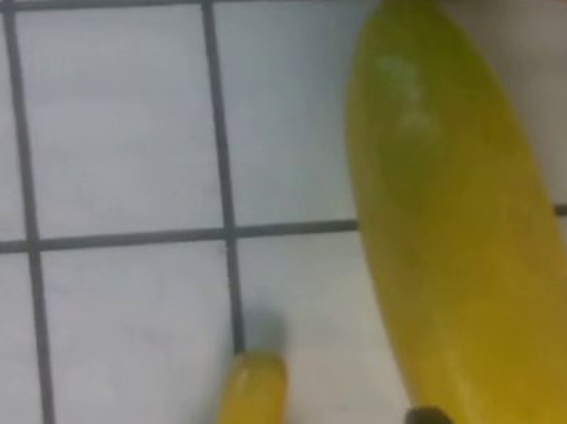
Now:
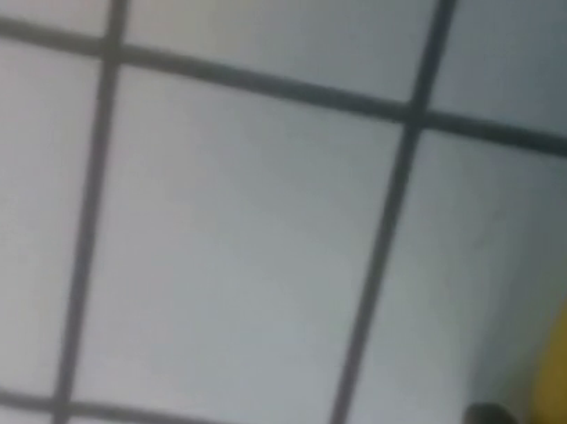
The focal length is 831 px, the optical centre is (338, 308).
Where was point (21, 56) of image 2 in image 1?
out of view
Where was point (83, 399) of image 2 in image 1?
out of view
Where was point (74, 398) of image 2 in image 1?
out of view
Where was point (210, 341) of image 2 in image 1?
out of view
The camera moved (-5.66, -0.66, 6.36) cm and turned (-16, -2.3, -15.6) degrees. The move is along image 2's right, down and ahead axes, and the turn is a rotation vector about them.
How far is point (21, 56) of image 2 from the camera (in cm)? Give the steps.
In image 1: out of view, so can't triangulate
Depth by eye ≈ 11.0 cm
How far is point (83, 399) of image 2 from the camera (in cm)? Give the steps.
In image 1: out of view, so can't triangulate
Depth by eye ≈ 12.6 cm
